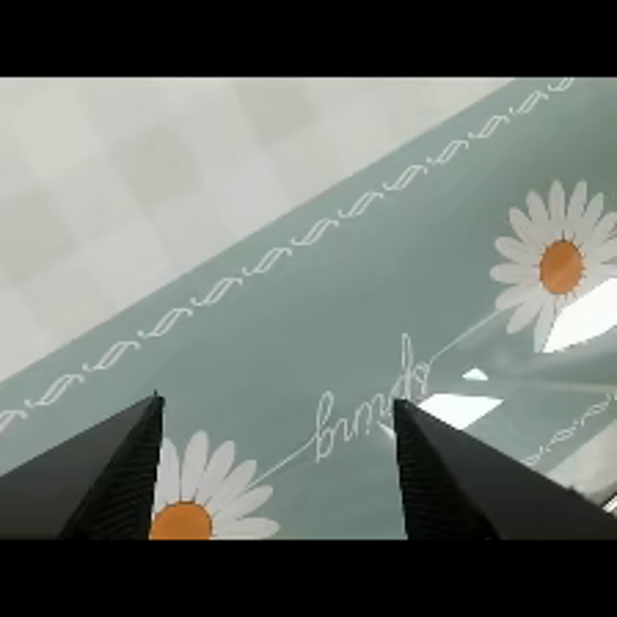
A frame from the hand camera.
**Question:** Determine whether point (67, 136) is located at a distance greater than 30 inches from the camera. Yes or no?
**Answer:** no

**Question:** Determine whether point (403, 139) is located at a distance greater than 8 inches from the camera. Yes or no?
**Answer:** yes

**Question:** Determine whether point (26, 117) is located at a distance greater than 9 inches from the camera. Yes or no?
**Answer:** yes

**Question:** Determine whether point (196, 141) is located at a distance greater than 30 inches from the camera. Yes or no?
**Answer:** no

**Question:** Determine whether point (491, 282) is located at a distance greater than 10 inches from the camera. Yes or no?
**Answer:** yes

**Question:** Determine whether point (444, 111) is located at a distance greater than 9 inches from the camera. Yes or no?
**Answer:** yes

